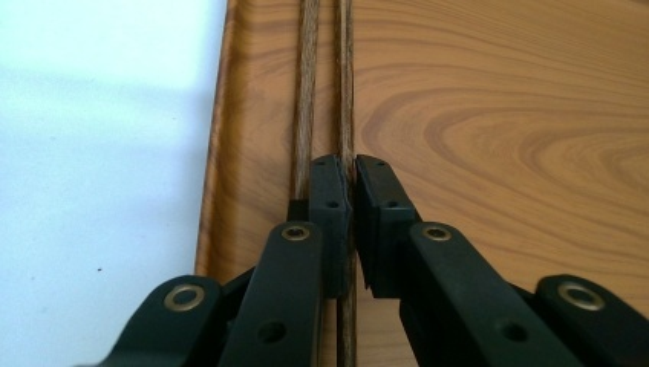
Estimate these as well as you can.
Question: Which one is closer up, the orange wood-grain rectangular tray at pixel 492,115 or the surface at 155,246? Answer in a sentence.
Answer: Of the surface at 155,246 and the orange wood-grain rectangular tray at pixel 492,115, the one nearer the lens is the surface at 155,246.

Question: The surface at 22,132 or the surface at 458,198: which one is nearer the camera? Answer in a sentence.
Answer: Comparing the surface at 22,132 and the surface at 458,198, the smaller distance from the camera belongs to the surface at 22,132.

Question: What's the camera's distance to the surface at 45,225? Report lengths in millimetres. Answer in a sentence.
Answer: The surface at 45,225 appears at a camera distance of 89mm.

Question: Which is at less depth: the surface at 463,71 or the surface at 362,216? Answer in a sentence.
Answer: Looking at the surface at 463,71 and the surface at 362,216, the camera sits closer to the surface at 362,216.

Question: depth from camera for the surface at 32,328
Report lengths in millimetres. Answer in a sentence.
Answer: The depth of the surface at 32,328 is 84mm.

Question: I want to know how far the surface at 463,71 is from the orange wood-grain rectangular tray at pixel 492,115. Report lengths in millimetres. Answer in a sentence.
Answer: The direct distance between the surface at 463,71 and the orange wood-grain rectangular tray at pixel 492,115 works out to 23mm.

